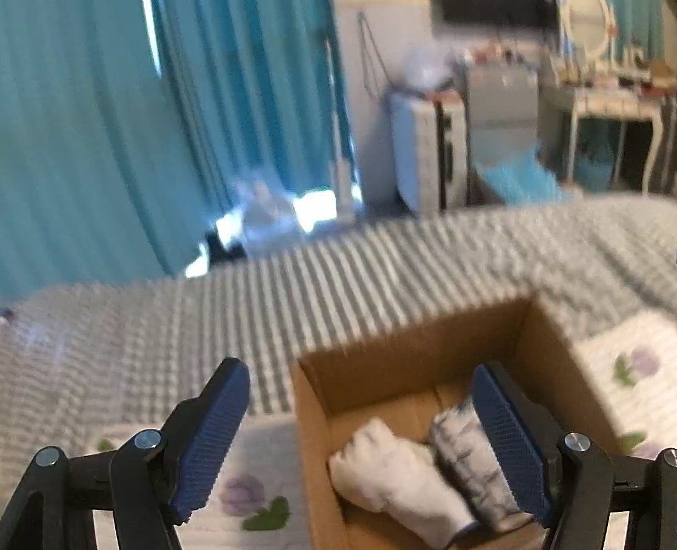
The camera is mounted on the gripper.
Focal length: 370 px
[request] Between the point at (599, 313) and the point at (299, 105), what's the distance in centimeters? Round it. Answer in a sentence.
[reply] The vector from the point at (599, 313) to the point at (299, 105) has a length of 190 cm.
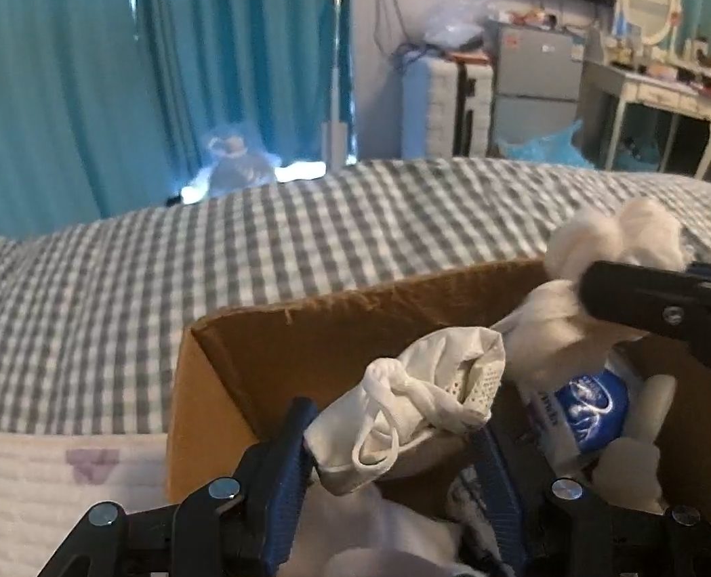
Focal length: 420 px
[request] Between the point at (202, 456) and the point at (608, 236), what's the distance in centimeters? Round it. Answer in a sentence.
[reply] The vector from the point at (202, 456) to the point at (608, 236) has a length of 16 cm.
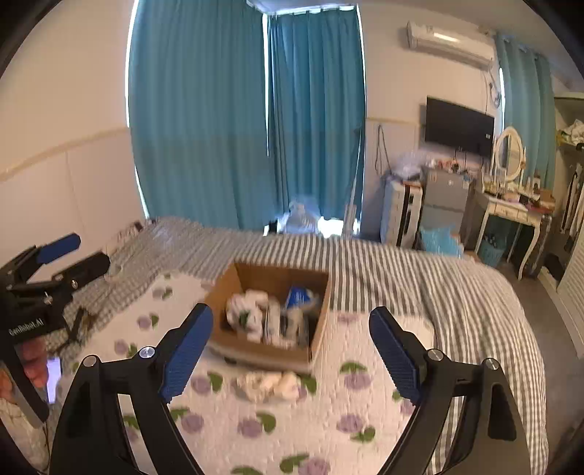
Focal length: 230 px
[request] Between the point at (288, 149) and the point at (138, 213), what's the distance in centimeters? Round it. Answer in a sentence.
[reply] The vector from the point at (288, 149) to the point at (138, 213) has a length of 169 cm.
